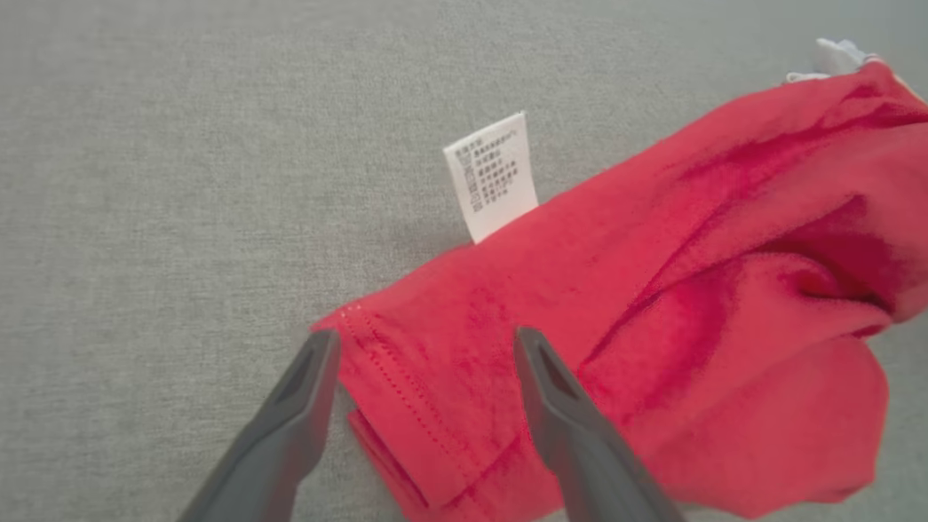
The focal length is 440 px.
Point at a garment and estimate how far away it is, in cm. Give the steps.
Pixel: (665, 274)
Opposite edges: (618, 165), (796, 502)
Span in the image = √((796 − 618)² + (502 − 165)²) = 381 px
Actual span ≈ 12.3 cm
Distance = focal length × actual span / span in the image = 440 × 12.3 / 381 = 14.2 cm
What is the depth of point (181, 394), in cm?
12.9
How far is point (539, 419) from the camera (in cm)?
8.4
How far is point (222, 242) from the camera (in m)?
0.150
